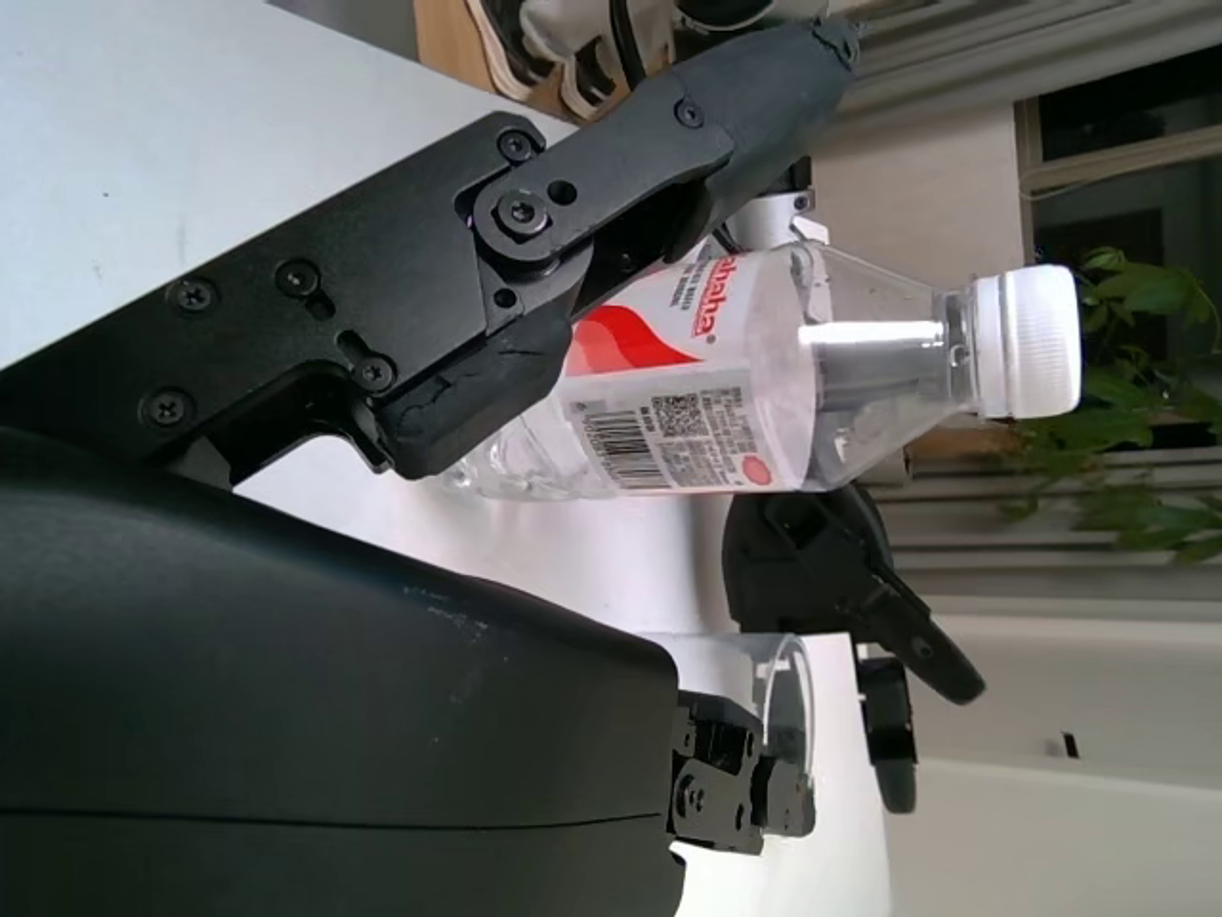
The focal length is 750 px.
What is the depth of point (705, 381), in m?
0.164
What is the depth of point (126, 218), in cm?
15.5
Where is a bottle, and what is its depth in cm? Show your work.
Position in the image: (783, 367)
Opposite edges: (757, 253), (765, 489)
Size in pixels = √((765 - 757)² + (489 - 253)²) = 236 px
Actual size ≈ 5.5 cm
Depth = focal length · actual size / size in pixels = 750 · 5.5 / 236 = 17.5 cm
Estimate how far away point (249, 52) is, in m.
0.183
